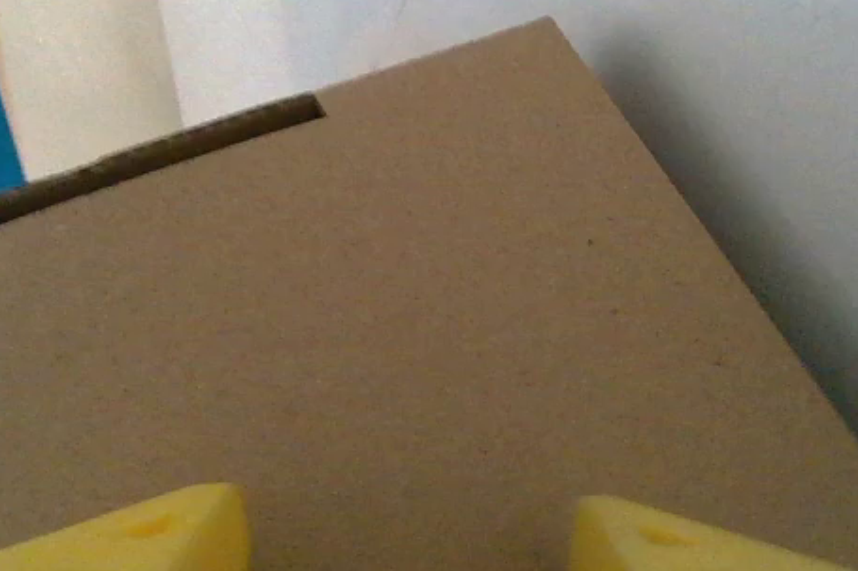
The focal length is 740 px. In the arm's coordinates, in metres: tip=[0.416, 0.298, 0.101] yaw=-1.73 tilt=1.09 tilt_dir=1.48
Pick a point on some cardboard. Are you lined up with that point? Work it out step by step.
Cardboard: at (429, 313)
Going straight down, the gripper lands at: (569, 457)
Error right in the picture ≈ -0.026 m
Error up in the picture ≈ 0.011 m
Picture right, in the arm's axes = (cos(yaw), sin(yaw)) = (cos(-1.73), sin(-1.73)) = (-0.159, -0.987)
Picture up, in the arm's axes = (-sin(yaw), cos(yaw)) = (0.987, -0.159)
Move = error right × picture right + error up × picture up = -0.026 × (-0.159, -0.987) + 0.011 × (0.987, -0.159) = (0.015, 0.024) m
Target = tip + move = (0.416, 0.298) + (0.015, 0.024) = (0.431, 0.322) m
Length of the move = √(0.015² + 0.024²) = 0.028 m
Lined up (within 0.02 m)? 0.028 ≥ 0.02, so no
